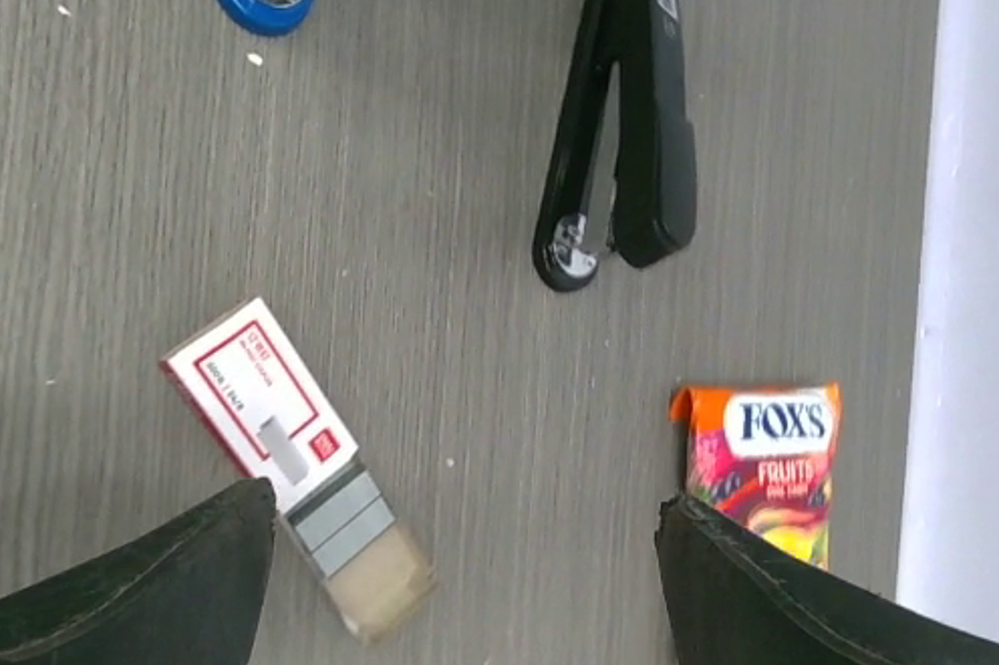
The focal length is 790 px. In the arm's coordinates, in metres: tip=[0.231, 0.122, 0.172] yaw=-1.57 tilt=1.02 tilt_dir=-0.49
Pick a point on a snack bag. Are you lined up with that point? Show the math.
Snack bag: pixel (762, 444)
Going straight down, the gripper lands at: (189, 453)
Error right in the image ≈ 0.298 m
Error up in the image ≈ -0.005 m
Image right, in the arm's axes = (cos(yaw), sin(yaw)) = (cos(-1.57), sin(-1.57)) = (0.001, -1.000)
Image up, in the arm's axes = (-sin(yaw), cos(yaw)) = (1.000, 0.001)
Move = error right · image right + error up · image up = 0.298 · (0.001, -1.000) + (-0.005) · (1.000, 0.001) = (-0.005, -0.298) m
New position = tip + move = (0.231, 0.122) + (-0.005, -0.298) = (0.226, -0.176) m
Length of the move = √((-0.005)² + (-0.298)²) = 0.298 m
Lined up (within 0.02 m)? 0.298 ≥ 0.02, so no
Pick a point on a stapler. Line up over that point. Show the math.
Stapler: pixel (619, 196)
Going straight down, the gripper lands at: (189, 453)
Error right in the image ≈ 0.162 m
Error up in the image ≈ 0.105 m
Image right, in the arm's axes = (cos(yaw), sin(yaw)) = (cos(-1.57), sin(-1.57)) = (0.001, -1.000)
Image up, in the arm's axes = (-sin(yaw), cos(yaw)) = (1.000, 0.001)
Move = error right · image right + error up · image up = 0.162 · (0.001, -1.000) + 0.105 · (1.000, 0.001) = (0.105, -0.162) m
New position = tip + move = (0.231, 0.122) + (0.105, -0.162) = (0.336, -0.040) m
Length of the move = √(0.105² + (-0.162)²) = 0.193 m
Lined up before moving (within 0.02 m)? 0.193 ≥ 0.02, so no
